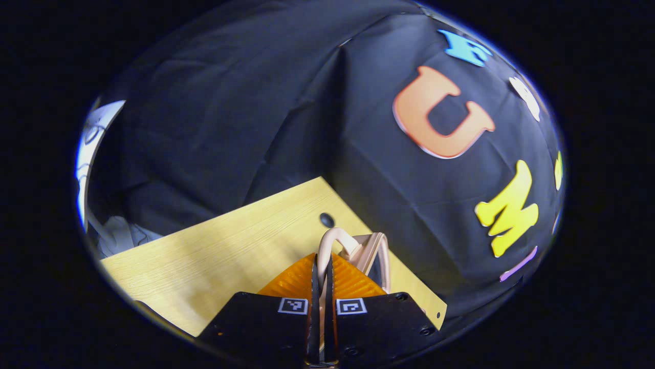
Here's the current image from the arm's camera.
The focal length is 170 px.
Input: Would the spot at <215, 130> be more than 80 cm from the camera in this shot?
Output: no
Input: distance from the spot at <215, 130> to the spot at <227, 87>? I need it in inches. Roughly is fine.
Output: Around 5 in, point to point.
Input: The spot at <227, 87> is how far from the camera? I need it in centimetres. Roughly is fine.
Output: That's 26 cm.
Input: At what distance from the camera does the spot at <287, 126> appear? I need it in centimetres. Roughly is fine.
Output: About 46 cm.
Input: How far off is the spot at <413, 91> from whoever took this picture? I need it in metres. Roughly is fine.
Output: About 0.32 m.
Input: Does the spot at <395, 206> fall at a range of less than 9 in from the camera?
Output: no
